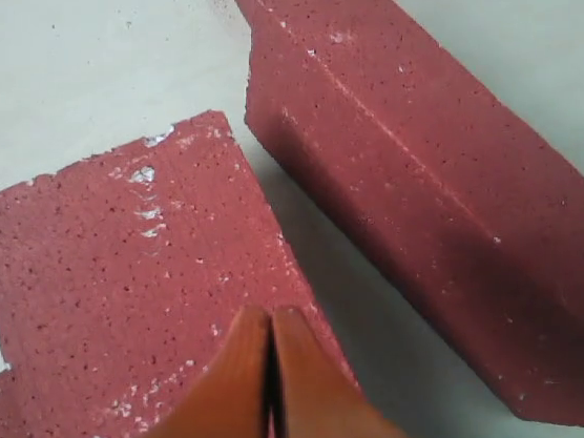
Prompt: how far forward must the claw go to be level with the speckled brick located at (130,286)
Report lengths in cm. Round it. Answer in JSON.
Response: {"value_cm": 8}

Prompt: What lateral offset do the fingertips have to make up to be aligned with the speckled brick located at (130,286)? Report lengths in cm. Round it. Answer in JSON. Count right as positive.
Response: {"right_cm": -6}

